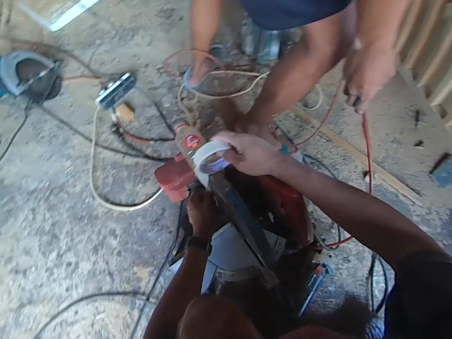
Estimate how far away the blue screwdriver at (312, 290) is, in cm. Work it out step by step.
Edge pixels: (327, 267), (297, 315)
Actual size across the line of sight ≈ 16.0 cm
Size in the image = √((327 - 297)² + (315 - 267)²) = 57 px
Focal length ≈ 250 px
Depth = focal length × actual size / size in the image = 250 × 16.0 / 57 = 70.2 cm
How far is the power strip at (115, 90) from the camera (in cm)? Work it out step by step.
Edge pixels: (99, 106), (133, 74)
Actual size across the line of sight ≈ 20.4 cm
Size in the image = √((133 - 99)² + (106 - 74)²) = 47 px
Depth = focal length × actual size / size in the image = 250 × 20.4 / 47 = 108.5 cm
